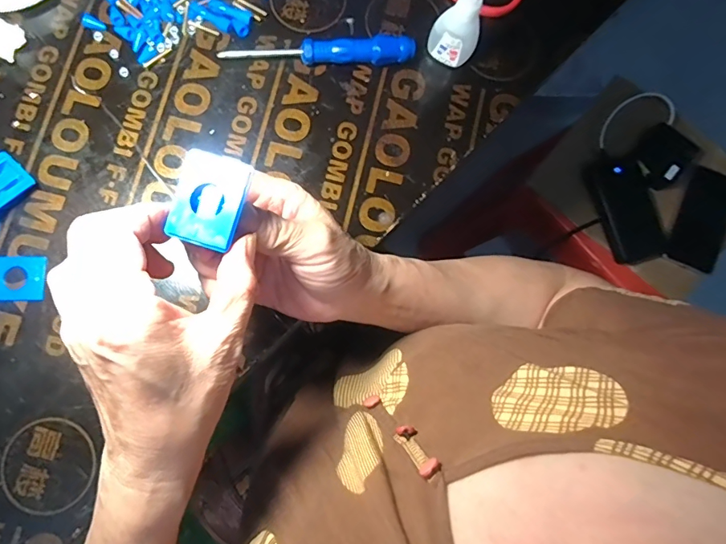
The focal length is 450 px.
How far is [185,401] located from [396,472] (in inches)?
4.70

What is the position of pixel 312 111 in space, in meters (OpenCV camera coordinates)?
(-0.042, -0.129, 0.360)

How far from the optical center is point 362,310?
1.028 ft

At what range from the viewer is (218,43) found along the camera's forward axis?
35.8 cm

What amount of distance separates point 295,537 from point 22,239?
28.4 centimetres

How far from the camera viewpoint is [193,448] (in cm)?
20.4

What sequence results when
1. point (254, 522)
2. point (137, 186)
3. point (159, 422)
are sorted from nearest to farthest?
1. point (159, 422)
2. point (254, 522)
3. point (137, 186)

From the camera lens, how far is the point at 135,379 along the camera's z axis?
0.587 feet

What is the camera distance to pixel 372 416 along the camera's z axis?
0.286 meters

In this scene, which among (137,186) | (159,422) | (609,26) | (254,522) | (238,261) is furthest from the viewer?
(609,26)

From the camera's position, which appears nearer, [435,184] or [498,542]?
[498,542]

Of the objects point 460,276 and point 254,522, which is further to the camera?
point 460,276

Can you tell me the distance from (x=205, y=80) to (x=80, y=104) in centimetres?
9.9

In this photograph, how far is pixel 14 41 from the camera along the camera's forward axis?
1.085ft

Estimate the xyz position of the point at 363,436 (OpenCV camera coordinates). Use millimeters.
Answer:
(-1, 96, 263)

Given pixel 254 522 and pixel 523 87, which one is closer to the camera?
pixel 254 522

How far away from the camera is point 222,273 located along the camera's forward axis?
0.214 metres

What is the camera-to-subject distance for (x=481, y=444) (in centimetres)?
23.1

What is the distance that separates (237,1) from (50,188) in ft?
0.694

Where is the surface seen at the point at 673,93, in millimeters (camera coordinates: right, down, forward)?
(949, -552, 1497)

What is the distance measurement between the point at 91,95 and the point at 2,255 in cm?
14.1

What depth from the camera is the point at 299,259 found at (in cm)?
25.6

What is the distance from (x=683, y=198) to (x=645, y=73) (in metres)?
0.918
